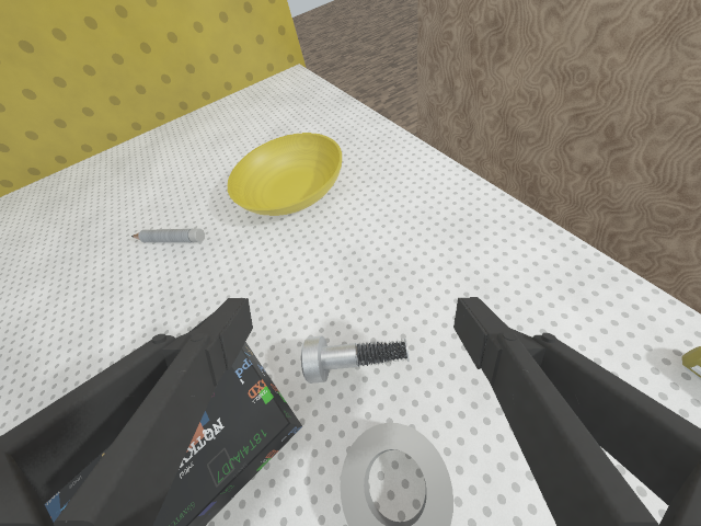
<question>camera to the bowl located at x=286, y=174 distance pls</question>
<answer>342 millimetres</answer>
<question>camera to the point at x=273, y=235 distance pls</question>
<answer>292 millimetres</answer>
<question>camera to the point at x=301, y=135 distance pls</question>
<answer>335 millimetres</answer>
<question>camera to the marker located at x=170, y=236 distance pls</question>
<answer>302 millimetres</answer>
